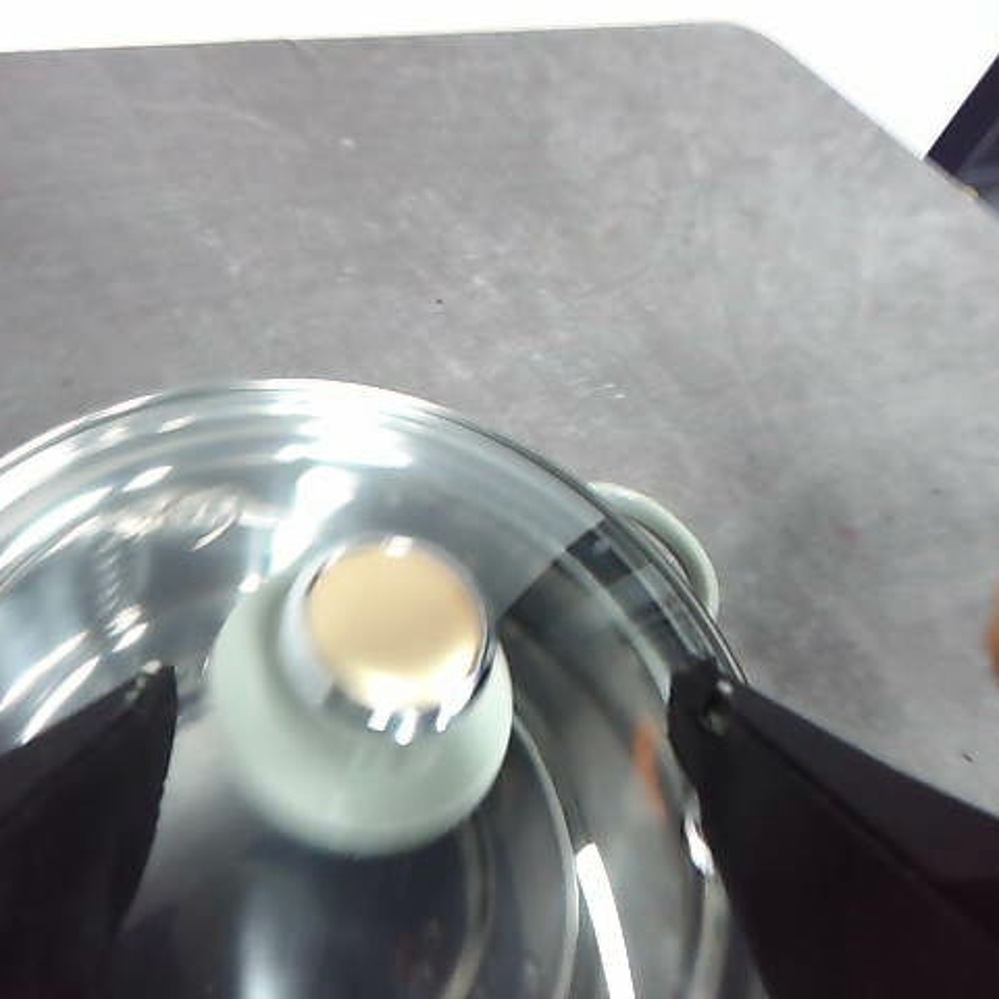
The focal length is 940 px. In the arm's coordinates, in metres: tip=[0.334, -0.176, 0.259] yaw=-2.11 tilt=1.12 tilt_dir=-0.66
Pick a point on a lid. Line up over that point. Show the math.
Lid: pixel (161, 627)
Where the gripper would land: below the image
Error right in the image: about -0.051 m
Error up in the image: about 0.113 m
Image right, in the arm's axes = (cos(yaw), sin(yaw)) = (cos(-2.11), sin(-2.11)) = (-0.513, -0.858)
Image up, in the arm's axes = (-sin(yaw), cos(yaw)) = (0.858, -0.513)
Move = error right * image right + error up * image up = -0.051 * (-0.513, -0.858) + 0.113 * (0.858, -0.513) = (0.123, -0.014) m
Target = tip + move = (0.334, -0.176) + (0.123, -0.014) = (0.457, -0.190) m
Length of the move = sqrt(0.123^2 + (-0.014)^2) = 0.124 m
Lined up before moving (within 0.02 m)? 0.124 >= 0.02, so no
